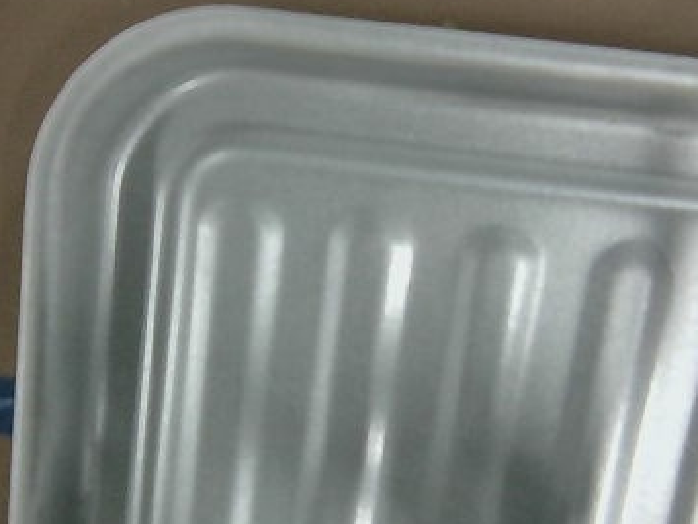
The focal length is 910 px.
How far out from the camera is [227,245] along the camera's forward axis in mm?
142

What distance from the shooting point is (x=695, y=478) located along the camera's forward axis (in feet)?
0.49

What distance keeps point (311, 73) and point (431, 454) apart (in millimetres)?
63

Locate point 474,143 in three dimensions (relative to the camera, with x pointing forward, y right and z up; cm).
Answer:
(14.0, 1.9, 1.8)

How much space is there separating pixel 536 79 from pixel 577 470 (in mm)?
63

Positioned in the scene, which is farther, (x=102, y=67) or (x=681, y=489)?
(x=681, y=489)

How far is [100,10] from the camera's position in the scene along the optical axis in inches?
5.44

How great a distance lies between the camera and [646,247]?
0.14 metres

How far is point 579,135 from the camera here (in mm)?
140

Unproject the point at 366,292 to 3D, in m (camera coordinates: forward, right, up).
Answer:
(0.144, 0.003, -0.005)

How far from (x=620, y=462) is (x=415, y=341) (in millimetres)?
39

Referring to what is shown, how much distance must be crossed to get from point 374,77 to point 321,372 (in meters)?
0.05

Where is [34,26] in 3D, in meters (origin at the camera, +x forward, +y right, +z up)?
(0.138, -0.048, 0.036)

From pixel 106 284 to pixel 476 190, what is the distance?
0.06 meters

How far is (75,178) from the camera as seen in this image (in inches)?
5.28

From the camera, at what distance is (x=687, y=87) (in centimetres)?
13.1

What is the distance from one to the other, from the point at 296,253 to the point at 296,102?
0.075 ft

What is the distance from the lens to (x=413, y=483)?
5.84 inches

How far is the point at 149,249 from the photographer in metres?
0.14
